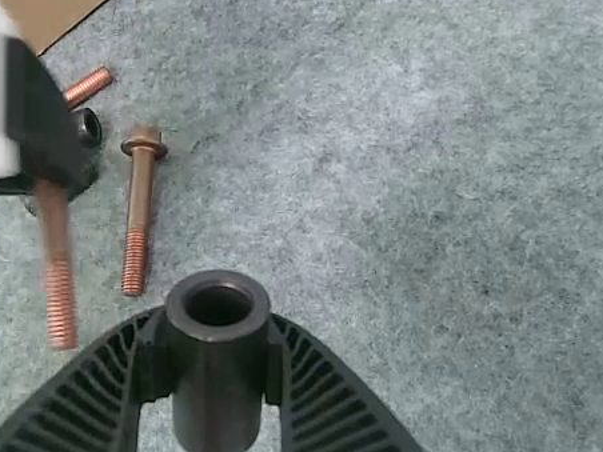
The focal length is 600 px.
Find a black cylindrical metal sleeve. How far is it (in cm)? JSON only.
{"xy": [216, 308], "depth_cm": 11.4}
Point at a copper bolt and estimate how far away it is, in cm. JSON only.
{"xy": [146, 147], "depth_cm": 26.7}
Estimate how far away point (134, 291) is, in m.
0.252
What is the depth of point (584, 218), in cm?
21.4
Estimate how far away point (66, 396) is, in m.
0.098
